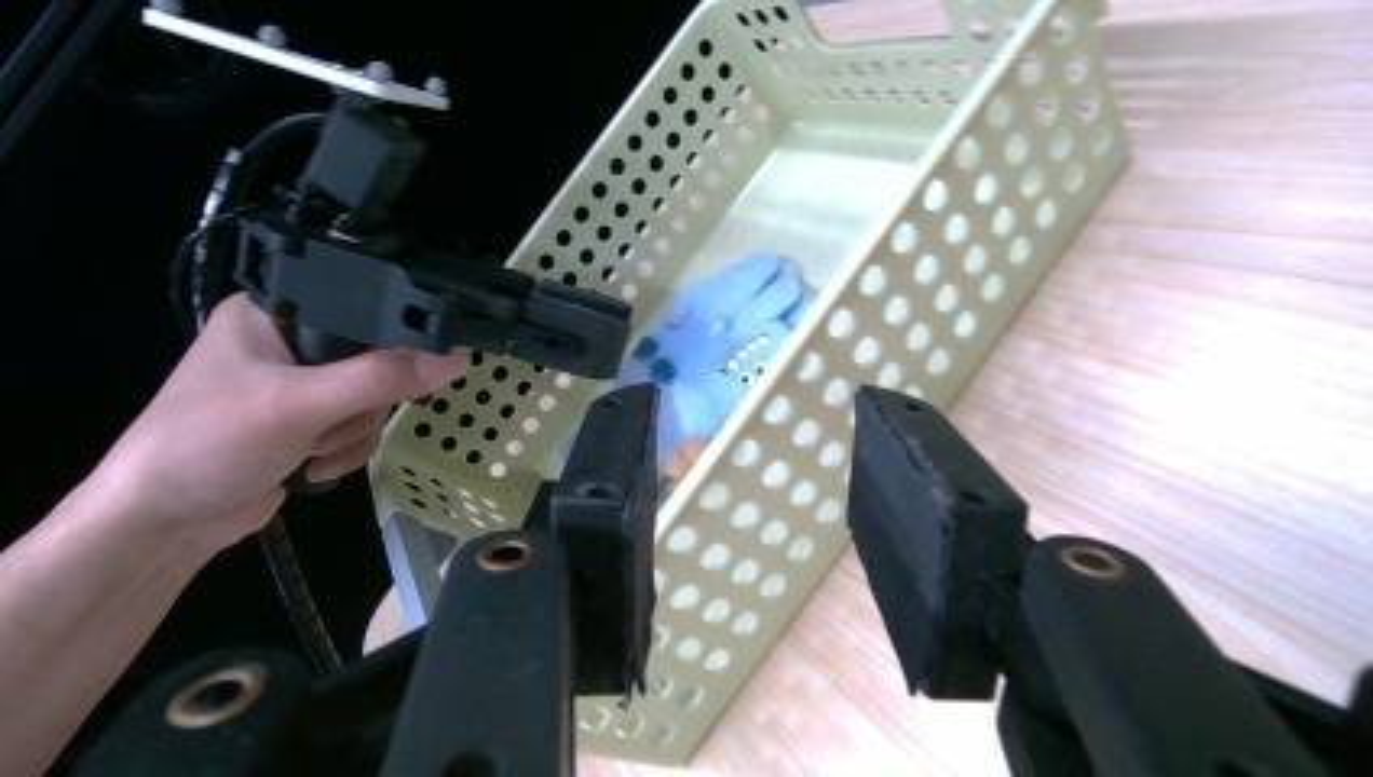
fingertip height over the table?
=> 131 millimeters
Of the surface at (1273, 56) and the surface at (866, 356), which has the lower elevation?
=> The surface at (1273, 56)
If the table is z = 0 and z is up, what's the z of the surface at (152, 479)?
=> 164 millimeters
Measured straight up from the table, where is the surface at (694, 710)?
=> 17 millimeters
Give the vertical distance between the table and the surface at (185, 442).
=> 163 millimeters
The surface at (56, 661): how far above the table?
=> 153 millimeters
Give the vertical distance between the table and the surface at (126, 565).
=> 154 millimeters
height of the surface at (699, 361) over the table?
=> 23 millimeters
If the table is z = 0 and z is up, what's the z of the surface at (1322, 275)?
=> 0 millimeters
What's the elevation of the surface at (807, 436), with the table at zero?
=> 52 millimeters
